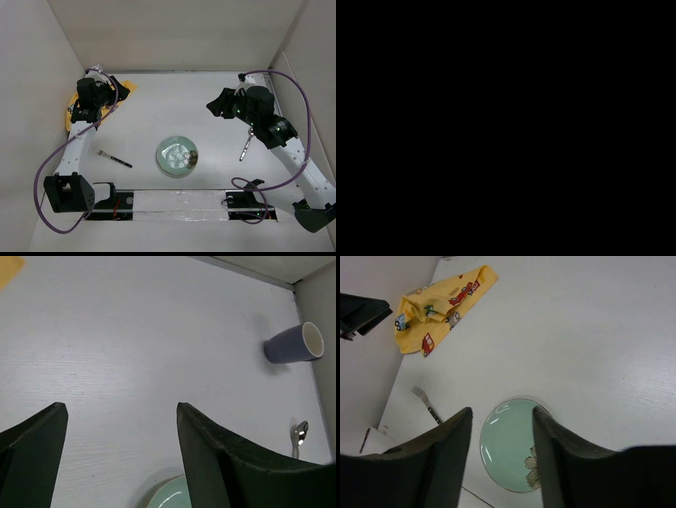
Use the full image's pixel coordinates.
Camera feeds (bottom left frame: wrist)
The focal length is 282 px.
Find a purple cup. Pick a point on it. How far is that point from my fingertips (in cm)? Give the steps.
Where the fingertips would meet: pixel (120, 407), depth ≈ 14.9 cm
Purple cup: pixel (293, 344), depth ≈ 61.3 cm
Ahead = object depth − fingertip depth = 61.3 − 14.9 = 46.4 cm
Right of the fingertips ≈ 36.2 cm
Down from the fingertips ≈ -8.8 cm
Distance = √(ahead² + right² + down²) = √(46.4² + 36.2² + (-8.8)²) = 59.5 cm
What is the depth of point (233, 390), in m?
0.59
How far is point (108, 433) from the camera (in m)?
0.42
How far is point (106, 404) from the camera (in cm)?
42.6
